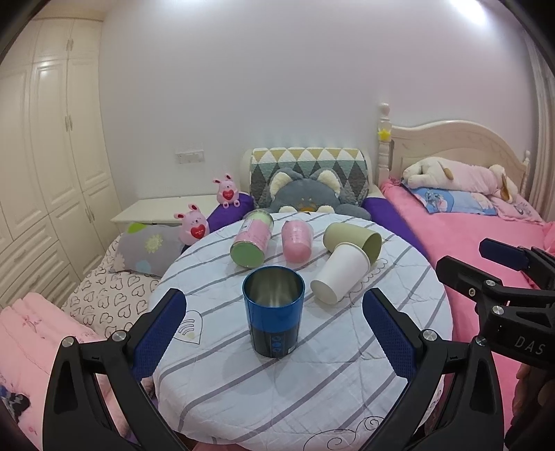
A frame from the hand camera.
Say how far the pink bed seen at x=451, y=240 is from the pink-and-green canister seen at x=252, y=239.
a) 31.4 inches
b) 20.9 inches
c) 47.1 inches
d) 14.0 inches
a
Does the blue metal cup seen at x=273, y=310 appear closer to the camera than the pink-and-green canister seen at x=252, y=239 in this picture?
a) Yes
b) No
a
is the grey cat plush seen at x=305, y=197 further away than 70 inches from cam
a) No
b) Yes
a
How far back from the lens is the patterned cushion seen at x=308, y=162?
a) 91.9 inches
b) 44.0 inches
c) 21.1 inches
b
What depth does the camera see the pink cup seen at x=296, y=239 at?
a) 33.5 inches
b) 72.8 inches
c) 15.5 inches
c
Which is nearer to us in this shot, the round striped table seen at x=312, y=388 or the spot at pixel x=424, y=231?
a) the round striped table seen at x=312, y=388
b) the spot at pixel x=424, y=231
a
Which is closer to the camera if you compare the olive green cup seen at x=352, y=239 and the white paper cup seen at x=342, y=273?
a) the olive green cup
b) the white paper cup
b
